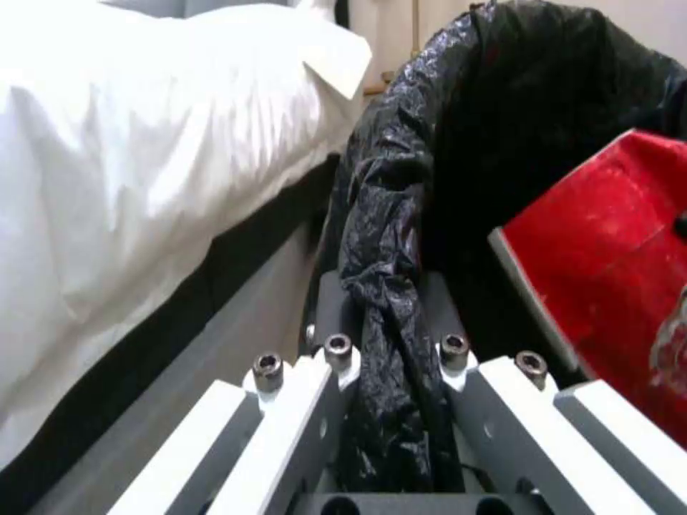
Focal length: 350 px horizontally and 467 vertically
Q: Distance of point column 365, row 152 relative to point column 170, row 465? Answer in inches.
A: 3.6
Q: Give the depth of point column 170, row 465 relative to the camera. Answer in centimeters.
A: 6.8
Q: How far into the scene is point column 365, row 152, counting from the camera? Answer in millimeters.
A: 125
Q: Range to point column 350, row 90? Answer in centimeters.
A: 84.0
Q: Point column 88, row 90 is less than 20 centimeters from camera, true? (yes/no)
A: no
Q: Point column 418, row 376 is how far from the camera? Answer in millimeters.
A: 90
